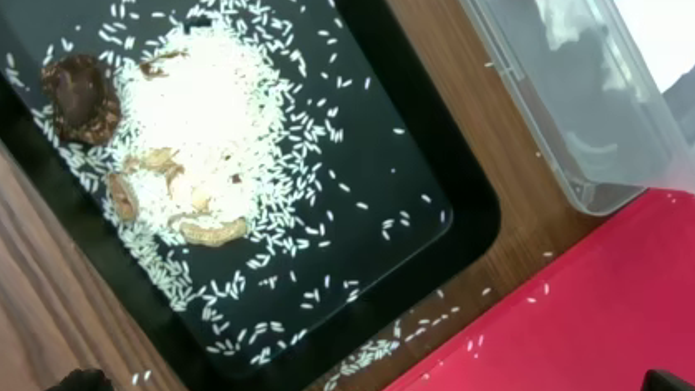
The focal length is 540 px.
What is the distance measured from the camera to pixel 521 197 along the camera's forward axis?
0.345 metres

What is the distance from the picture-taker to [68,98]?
27.7 centimetres

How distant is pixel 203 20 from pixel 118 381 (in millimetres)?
197

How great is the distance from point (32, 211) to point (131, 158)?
0.054 meters

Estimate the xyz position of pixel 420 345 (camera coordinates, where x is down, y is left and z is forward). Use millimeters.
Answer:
(93, -45, 329)

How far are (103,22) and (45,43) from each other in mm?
29

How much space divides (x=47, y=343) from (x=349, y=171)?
0.181m

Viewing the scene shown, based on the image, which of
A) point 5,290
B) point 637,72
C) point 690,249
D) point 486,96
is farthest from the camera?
point 690,249

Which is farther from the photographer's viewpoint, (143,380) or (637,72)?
(143,380)

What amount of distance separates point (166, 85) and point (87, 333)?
0.136m

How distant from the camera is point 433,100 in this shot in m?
0.295

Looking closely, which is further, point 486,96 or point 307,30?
point 486,96

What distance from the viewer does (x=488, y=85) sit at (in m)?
0.337

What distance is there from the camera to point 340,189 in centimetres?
31.3

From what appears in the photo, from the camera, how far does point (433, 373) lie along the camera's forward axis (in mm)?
328

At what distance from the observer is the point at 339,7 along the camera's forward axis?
309 mm

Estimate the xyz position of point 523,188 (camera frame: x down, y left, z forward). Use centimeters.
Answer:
(-0.5, -11.5, 34.5)

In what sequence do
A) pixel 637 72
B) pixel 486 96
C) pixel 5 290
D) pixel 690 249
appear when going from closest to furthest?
1. pixel 637 72
2. pixel 5 290
3. pixel 486 96
4. pixel 690 249

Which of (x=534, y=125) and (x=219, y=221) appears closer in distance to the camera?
(x=219, y=221)

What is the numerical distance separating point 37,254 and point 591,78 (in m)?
0.302

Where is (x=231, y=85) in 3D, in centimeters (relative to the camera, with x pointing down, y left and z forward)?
(-6.0, 6.2, 29.7)

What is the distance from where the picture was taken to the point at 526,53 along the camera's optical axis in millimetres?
335

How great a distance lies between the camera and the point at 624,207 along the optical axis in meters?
0.360
